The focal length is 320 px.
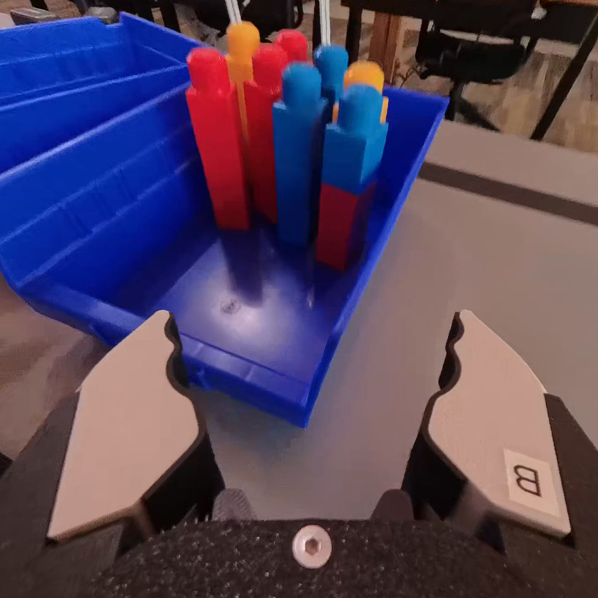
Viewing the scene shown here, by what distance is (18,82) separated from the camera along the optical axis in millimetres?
407

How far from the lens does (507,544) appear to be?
0.048 m

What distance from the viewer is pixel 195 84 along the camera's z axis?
24.5 cm

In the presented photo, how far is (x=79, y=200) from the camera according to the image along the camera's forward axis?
23.5 cm

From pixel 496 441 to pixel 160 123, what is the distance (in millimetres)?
311

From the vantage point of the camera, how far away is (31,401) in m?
0.215

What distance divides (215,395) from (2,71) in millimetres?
444

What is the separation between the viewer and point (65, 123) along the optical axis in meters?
0.287

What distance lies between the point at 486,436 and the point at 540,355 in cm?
21.8

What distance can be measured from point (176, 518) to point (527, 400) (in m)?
0.087

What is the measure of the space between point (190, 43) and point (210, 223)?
0.692ft

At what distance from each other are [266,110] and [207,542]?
11.04 inches

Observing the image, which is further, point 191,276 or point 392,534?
point 191,276

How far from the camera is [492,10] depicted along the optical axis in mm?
1249

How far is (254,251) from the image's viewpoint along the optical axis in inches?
12.12

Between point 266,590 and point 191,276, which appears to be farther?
point 191,276

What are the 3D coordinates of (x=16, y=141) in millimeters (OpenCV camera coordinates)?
(-214, -116, 271)

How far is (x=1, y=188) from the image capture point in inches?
7.73

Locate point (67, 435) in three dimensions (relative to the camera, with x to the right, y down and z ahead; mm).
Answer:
(-51, 31, 72)

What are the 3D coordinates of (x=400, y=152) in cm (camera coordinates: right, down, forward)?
(10.2, -14.0, 32.4)
